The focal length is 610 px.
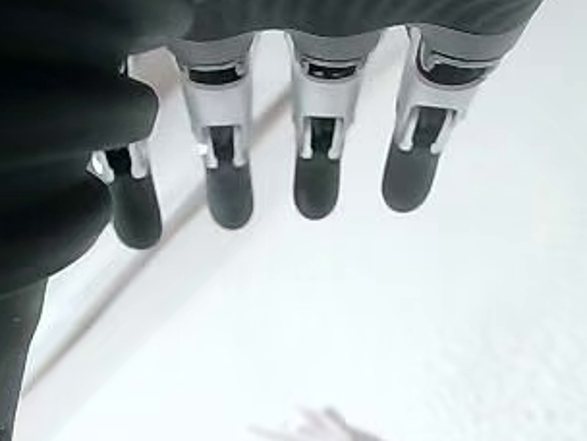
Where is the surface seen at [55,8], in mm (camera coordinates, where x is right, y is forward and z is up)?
(-21, 55, 18)

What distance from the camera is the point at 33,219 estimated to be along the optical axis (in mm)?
59

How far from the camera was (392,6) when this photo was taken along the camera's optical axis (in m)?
0.100

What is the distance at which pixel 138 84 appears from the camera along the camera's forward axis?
70mm

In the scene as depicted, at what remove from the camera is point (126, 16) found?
0.062m

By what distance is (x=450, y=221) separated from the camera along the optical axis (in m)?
0.408

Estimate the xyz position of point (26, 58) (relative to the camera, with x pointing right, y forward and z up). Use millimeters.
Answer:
(-23, 55, 14)

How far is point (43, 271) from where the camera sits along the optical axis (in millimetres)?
62

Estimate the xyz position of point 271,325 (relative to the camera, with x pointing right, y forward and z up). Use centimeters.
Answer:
(-1.6, 43.8, -7.7)

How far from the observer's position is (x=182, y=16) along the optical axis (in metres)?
0.071

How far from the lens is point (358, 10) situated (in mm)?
100

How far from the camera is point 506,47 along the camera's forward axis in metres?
0.116
